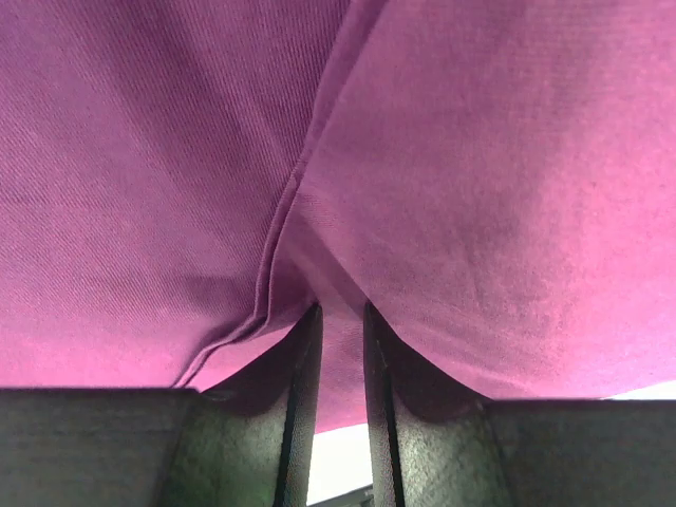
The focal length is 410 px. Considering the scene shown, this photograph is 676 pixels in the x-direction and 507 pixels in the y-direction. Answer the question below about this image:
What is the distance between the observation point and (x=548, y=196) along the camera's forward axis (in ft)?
0.372

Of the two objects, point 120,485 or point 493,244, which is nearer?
point 120,485

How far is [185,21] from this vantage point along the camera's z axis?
7.3 cm

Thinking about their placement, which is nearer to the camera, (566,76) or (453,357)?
(566,76)

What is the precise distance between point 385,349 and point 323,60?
0.219 ft

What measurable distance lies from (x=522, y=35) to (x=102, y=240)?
10.8cm

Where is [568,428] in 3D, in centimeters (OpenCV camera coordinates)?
(1.8, 1.3, 3.2)

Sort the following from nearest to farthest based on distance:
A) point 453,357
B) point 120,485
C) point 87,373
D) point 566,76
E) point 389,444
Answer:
point 120,485 → point 389,444 → point 566,76 → point 87,373 → point 453,357

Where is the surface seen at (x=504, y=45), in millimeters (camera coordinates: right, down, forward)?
(33, -44, 85)

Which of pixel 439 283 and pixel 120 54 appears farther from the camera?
pixel 439 283

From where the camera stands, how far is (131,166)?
0.091 m

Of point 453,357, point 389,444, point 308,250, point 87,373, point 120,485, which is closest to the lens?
point 120,485

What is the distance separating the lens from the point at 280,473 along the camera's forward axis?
2.48 inches

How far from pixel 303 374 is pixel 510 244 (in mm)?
76

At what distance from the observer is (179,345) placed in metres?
0.139

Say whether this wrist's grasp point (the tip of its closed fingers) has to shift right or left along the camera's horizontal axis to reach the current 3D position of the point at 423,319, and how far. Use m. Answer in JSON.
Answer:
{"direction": "right", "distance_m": 0.029}

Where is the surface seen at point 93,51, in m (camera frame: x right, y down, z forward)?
(-0.045, -0.037, 0.072)

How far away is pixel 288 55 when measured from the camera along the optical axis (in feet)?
0.265

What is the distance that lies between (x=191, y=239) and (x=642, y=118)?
11.8cm

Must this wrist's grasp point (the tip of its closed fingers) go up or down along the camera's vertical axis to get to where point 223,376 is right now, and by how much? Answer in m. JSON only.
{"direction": "down", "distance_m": 0.025}

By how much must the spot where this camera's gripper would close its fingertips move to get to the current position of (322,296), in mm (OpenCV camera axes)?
(-6, -7, -14)

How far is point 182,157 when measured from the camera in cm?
9.2

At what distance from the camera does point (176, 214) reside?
4.06 inches

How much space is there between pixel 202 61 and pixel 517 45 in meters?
0.064

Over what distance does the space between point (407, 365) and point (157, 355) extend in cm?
9.4

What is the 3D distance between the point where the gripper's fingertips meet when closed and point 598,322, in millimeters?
101

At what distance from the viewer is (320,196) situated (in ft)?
0.357
